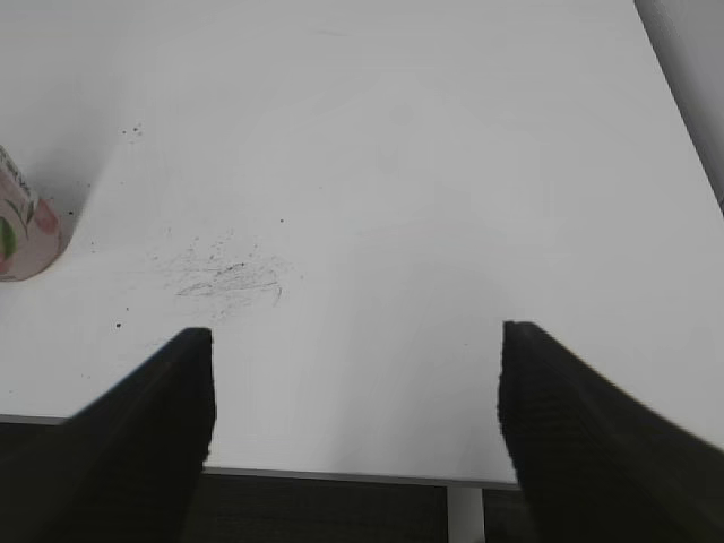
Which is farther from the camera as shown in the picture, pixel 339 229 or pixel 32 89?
pixel 32 89

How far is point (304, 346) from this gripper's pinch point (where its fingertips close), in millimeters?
250

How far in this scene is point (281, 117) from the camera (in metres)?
0.495

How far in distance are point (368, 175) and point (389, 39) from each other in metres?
0.187

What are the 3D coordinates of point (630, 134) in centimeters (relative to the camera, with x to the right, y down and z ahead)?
(22.7, -9.9, 47.8)

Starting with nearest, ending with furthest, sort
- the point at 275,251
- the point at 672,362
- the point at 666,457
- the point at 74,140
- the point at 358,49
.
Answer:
the point at 666,457 → the point at 672,362 → the point at 275,251 → the point at 74,140 → the point at 358,49

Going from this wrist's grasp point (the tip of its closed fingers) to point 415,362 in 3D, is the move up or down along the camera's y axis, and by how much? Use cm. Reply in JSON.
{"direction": "down", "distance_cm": 4.7}

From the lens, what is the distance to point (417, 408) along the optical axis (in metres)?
0.340

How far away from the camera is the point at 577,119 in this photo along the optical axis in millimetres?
489

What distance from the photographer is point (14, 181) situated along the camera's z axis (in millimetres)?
348

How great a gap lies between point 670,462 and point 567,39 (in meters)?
0.565

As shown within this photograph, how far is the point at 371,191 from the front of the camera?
0.443 meters

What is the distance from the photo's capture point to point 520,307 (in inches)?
15.01

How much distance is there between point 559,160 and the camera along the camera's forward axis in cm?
46.1

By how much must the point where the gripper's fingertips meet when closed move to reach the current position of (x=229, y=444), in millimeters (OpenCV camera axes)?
(-79, 89, 208)

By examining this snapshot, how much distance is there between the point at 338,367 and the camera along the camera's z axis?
356 millimetres

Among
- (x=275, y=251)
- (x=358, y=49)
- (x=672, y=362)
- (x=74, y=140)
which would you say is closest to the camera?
(x=672, y=362)

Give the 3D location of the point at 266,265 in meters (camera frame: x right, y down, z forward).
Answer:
(-0.071, 0.011, 0.403)

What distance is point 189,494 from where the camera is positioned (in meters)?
0.106

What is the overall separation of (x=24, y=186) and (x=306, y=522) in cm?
94.9

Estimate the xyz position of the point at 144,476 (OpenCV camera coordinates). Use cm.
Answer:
(-3.4, 3.5, 8.5)

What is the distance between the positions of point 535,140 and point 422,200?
12.0 centimetres

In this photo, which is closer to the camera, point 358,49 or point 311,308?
point 311,308

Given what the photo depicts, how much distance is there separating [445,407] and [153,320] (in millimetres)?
201

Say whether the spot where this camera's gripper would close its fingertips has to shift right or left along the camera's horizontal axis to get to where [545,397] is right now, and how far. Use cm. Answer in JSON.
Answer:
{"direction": "right", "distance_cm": 3.2}

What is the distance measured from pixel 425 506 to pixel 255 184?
90.3 centimetres

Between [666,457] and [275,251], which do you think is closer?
[666,457]
